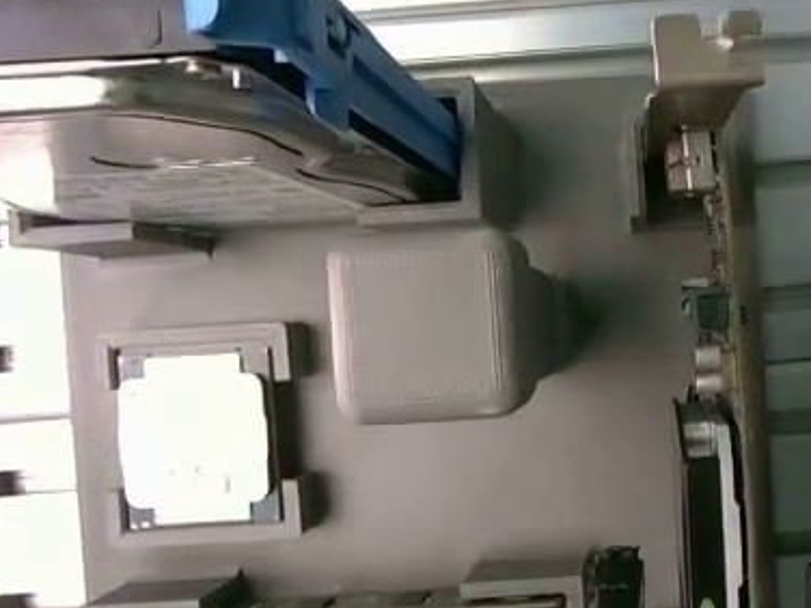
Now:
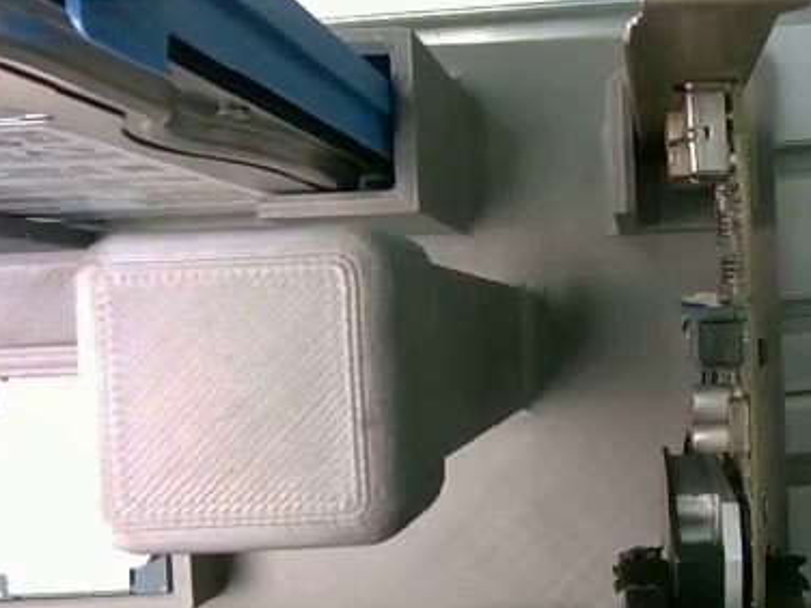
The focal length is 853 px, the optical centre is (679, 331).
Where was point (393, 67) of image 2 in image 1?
[459, 108]
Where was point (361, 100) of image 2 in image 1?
[439, 134]
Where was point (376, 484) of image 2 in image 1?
[506, 383]
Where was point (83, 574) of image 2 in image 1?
[211, 506]
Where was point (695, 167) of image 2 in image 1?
[690, 185]
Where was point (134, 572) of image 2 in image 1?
[253, 505]
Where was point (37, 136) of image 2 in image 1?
[238, 171]
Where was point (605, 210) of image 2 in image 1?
[622, 214]
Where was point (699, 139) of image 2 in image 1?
[693, 165]
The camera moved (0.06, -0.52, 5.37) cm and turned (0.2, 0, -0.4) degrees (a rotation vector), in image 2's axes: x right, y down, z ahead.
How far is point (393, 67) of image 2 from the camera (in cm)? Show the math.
In image 1: (459, 108)
Lens distortion: small
With the camera's turn undone = (459, 108) rotated by (-0.2, 0, 0.4) degrees = (461, 110)
Parallax in x = 461 − 393 = 68 px
Pixels from centre = 461 − 679 = -218 px
Depth = (focal length × move right − pixels from centre × move ahead) / parallax = (853 × 0.06 − (-218) × 5.37) / 68 = (51.18 − (-1170.66)) / 68 = 1221.84 / 68 = 18.0 cm
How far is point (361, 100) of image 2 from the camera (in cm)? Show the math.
In image 1: (439, 134)
Lens distortion: small
With the camera's turn undone = (439, 134) rotated by (-0.2, 0, 0.4) degrees = (441, 135)
Parallax in x = 441 − 361 = 80 px
Pixels from centre = 441 − 679 = -238 px
Depth = (focal length × move right − pixels from centre × move ahead) / parallax = (853 × 0.06 − (-238) × 5.37) / 80 = (51.18 − (-1278.06)) / 80 = 1329.24 / 80 = 16.6 cm
